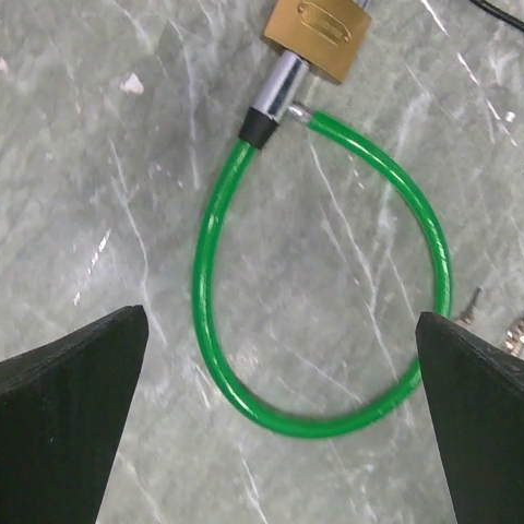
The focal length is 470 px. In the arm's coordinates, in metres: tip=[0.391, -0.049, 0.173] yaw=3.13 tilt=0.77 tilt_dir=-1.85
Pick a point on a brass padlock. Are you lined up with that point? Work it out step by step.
Brass padlock: pixel (319, 27)
Going straight down, the gripper lands at: (228, 252)
Gap right in the image ≈ 0.052 m
Gap up in the image ≈ 0.137 m
Image right, in the arm's axes = (cos(yaw), sin(yaw)) = (cos(3.13), sin(3.13)) = (-1.000, 0.012)
Image up, in the arm's axes = (-sin(yaw), cos(yaw)) = (-0.012, -1.000)
Move = gap right × image right + gap up × image up = 0.052 × (-1.000, 0.012) + 0.137 × (-0.012, -1.000) = (-0.054, -0.136) m
Target = tip + move = (0.391, -0.049) + (-0.054, -0.136) = (0.337, -0.185) m
Distance to move = √((-0.054)² + (-0.136)²) = 0.146 m
Lined up (within 0.02 m)? 0.146 ≥ 0.02, so no
